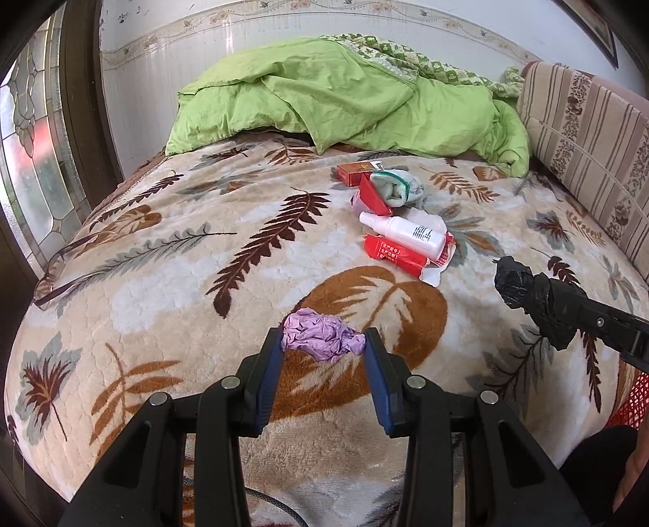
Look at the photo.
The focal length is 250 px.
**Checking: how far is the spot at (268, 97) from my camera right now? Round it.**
46 cm

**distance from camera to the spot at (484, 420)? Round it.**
5 cm

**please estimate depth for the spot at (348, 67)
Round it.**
47 cm

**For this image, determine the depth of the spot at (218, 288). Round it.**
20 cm

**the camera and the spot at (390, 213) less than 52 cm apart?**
Yep

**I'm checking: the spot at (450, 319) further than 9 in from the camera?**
Nope

